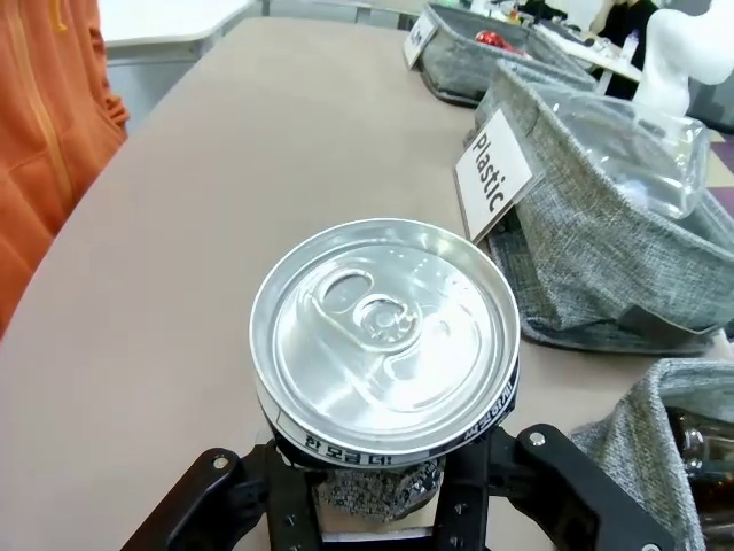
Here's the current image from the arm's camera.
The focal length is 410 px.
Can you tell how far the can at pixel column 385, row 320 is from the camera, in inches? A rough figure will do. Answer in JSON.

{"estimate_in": 3}

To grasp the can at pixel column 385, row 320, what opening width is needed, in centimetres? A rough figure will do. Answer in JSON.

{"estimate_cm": 6}

